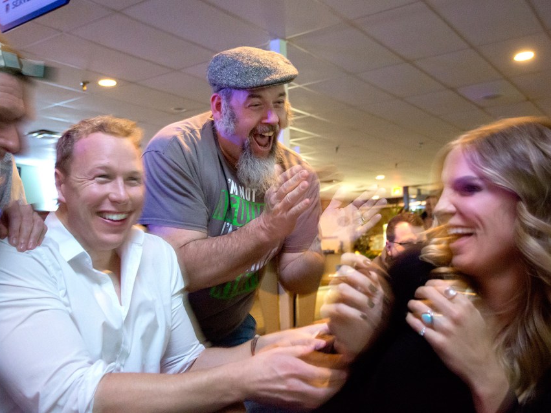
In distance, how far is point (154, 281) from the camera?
1.40 meters

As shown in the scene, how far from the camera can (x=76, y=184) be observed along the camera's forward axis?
49.1 inches

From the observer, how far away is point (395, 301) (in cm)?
148

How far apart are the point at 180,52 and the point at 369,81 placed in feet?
7.27

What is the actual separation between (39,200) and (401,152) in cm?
755

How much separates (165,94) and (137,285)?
16.2 ft

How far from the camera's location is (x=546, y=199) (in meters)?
1.26

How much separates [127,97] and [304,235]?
4590 mm

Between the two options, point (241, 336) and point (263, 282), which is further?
point (263, 282)

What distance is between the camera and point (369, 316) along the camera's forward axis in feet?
4.39

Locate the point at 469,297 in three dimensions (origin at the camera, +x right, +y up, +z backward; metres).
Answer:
(0.49, -0.23, -1.28)

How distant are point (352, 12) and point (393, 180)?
35.4 feet

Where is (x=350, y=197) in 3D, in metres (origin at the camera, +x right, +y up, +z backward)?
(0.24, 0.03, -1.61)

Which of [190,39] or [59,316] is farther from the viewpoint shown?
[190,39]

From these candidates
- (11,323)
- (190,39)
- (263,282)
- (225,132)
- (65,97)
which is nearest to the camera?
(11,323)

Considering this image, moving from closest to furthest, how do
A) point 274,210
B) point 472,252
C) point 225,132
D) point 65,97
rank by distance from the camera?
1. point 472,252
2. point 274,210
3. point 225,132
4. point 65,97

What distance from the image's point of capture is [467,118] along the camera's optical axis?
7.52 m

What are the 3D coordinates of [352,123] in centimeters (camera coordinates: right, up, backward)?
(116, 126, -751)

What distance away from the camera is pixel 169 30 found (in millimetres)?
4131

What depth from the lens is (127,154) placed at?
1307mm

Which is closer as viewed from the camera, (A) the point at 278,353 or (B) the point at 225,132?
(A) the point at 278,353

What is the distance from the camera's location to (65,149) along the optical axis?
128cm

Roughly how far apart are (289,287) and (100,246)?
3.47ft
